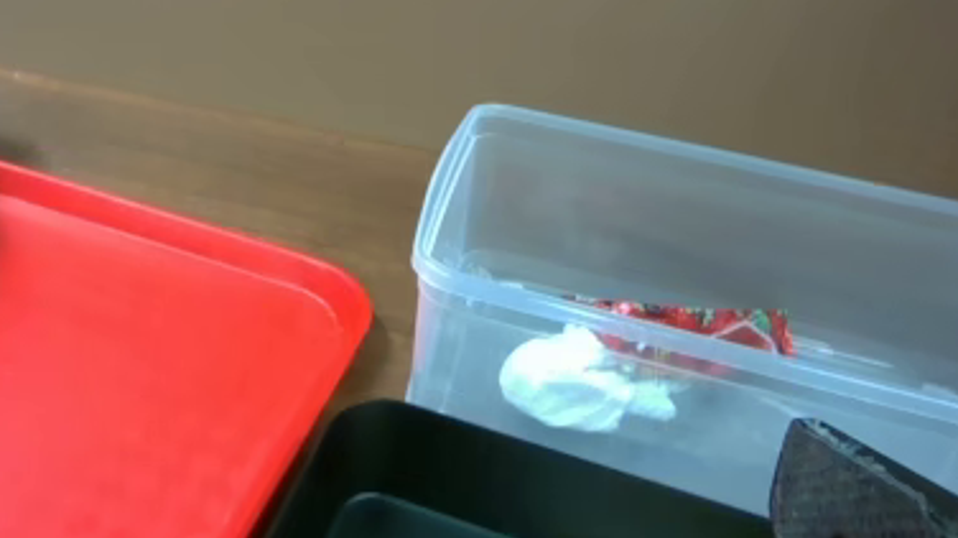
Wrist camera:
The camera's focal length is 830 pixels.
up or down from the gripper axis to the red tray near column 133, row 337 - Down.
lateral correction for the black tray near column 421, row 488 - Right.
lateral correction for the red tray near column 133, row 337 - Left.
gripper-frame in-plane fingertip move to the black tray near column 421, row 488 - Right: 2 centimeters / down: 18 centimeters.
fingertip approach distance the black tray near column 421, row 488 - 17 centimeters.
